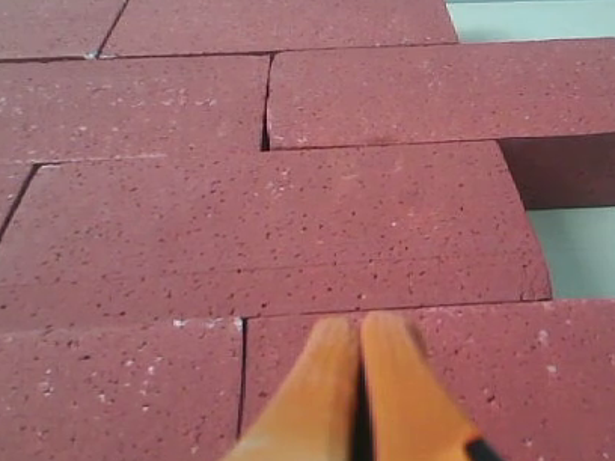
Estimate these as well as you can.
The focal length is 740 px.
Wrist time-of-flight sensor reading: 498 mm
Operator: Does point (x=23, y=73) appear closer to the camera than the brick located at (x=612, y=399) in this picture? Format: JSON
Robot: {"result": false}
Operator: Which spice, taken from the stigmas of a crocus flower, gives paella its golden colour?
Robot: Saffron
Operator: What is the distance between the camera and point (x=348, y=97)? (in cm) Format: JSON
Robot: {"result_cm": 42.7}
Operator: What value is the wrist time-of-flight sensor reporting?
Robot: The wrist time-of-flight sensor is reporting 498 mm.
Operator: In terms of depth, which comes first from the camera: point (x=466, y=330) or point (x=184, y=219)? Format: JSON
Robot: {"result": "point (x=466, y=330)"}
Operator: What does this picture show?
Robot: Reddish bricks with speckled, pitted surfaces are laid in staggered rows over a pale surface, with orange gripper fingers reaching in from the bottom.
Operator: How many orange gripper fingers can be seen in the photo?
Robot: Two
Operator: Where along the depth axis is point (x=92, y=172), counting from the camera? (in cm) Format: JSON
Robot: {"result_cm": 38.3}
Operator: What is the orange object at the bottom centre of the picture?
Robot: The robot's gripper
